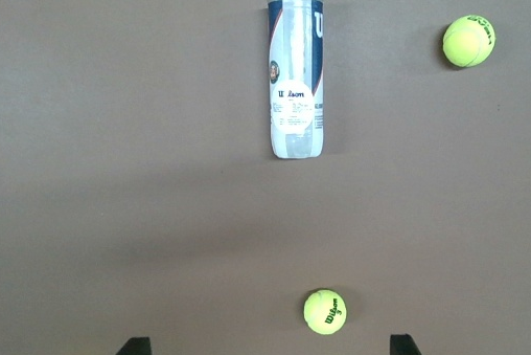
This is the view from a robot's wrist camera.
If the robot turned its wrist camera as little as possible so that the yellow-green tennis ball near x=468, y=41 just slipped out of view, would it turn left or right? left
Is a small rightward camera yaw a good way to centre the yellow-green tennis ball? yes
